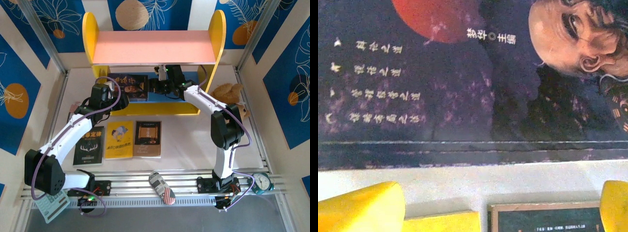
Q1. Homework: in the wrist camera image, how far above or below the gripper axis is the portrait book at (484, 43)?
A1. Offset is 1.6 inches up.

Q2. Exercise: find the lateral displacement from the fingertips to the portrait book at (484, 43).
A2. It comes to 0.3 inches to the left.

Q3. gripper pushed 0.8 inches where it points... still short of the portrait book at (484, 43)? (Y/N)
A3. Y

